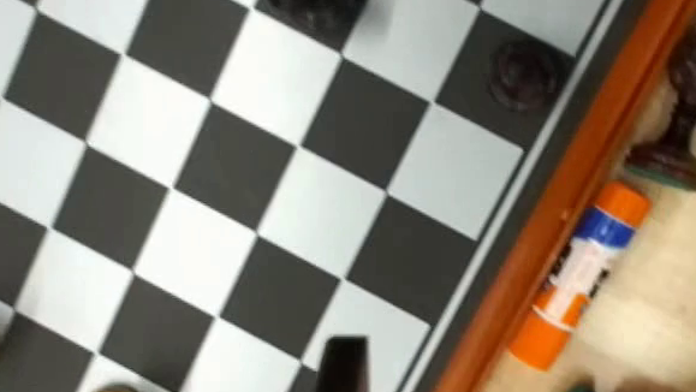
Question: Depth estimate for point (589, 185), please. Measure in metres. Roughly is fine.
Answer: 0.33 m

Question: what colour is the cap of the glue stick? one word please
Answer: orange

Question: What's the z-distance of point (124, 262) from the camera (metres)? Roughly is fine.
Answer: 0.38 m

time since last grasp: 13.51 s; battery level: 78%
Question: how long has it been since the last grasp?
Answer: it's been 13.51 s since the last grasp.

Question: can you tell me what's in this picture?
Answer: it's a slightly blurry view from above of a checkered game board with a few dark pieces, plus a glue stick lying beside the board's wooden edge.

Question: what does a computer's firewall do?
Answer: it filters network traffic to block unwanted connections.

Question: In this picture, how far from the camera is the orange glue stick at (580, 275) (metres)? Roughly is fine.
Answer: 0.33 m

